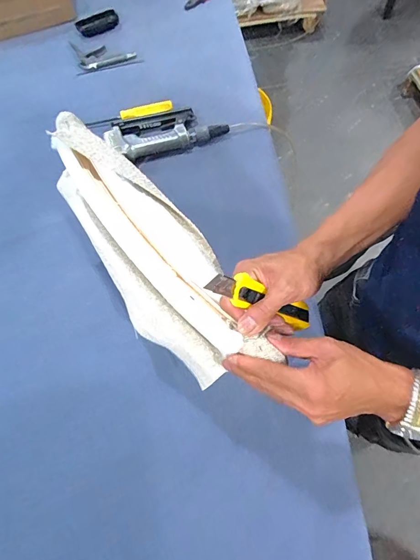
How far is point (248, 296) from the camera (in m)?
0.37
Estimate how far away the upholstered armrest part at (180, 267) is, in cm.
43.9
